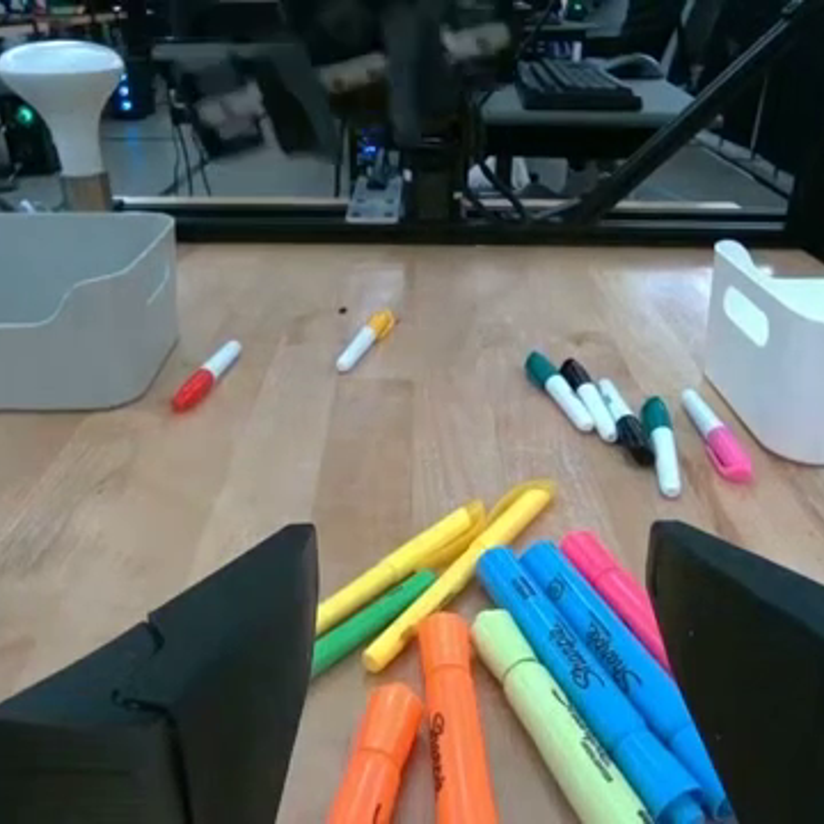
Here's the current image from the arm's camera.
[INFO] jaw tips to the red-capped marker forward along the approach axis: 341 mm
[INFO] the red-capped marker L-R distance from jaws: 137 mm to the left
